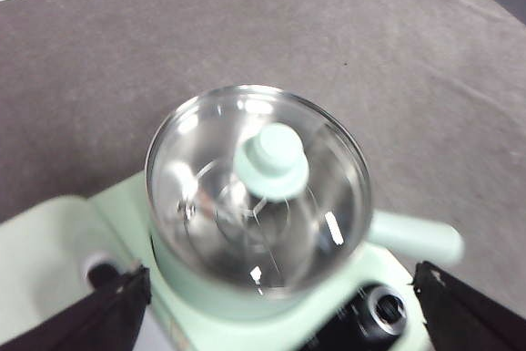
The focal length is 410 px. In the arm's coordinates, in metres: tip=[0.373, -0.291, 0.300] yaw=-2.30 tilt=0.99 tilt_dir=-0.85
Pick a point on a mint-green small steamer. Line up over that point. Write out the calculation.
Mint-green small steamer: at (196, 293)
Going straight down, the gripper lands: below the image
Gap right in the image ≈ -0.031 m
Gap up in the image ≈ 0.050 m
Image right, in the arm's axes = (cos(yaw), sin(yaw)) = (cos(-2.30), sin(-2.30)) = (-0.666, -0.746)
Image up, in the arm's axes = (-sin(yaw), cos(yaw)) = (0.746, -0.666)
Move = gap right × image right + gap up × image up = -0.031 × (-0.666, -0.746) + 0.050 × (0.746, -0.666) = (0.058, -0.010) m
Target = tip + move = (0.373, -0.291) + (0.058, -0.010) = (0.431, -0.301) m
Distance to move = √(0.058² + (-0.010)²) = 0.059 m
Lined up before moving (within 0.02 m)? 0.059 ≥ 0.02, so no
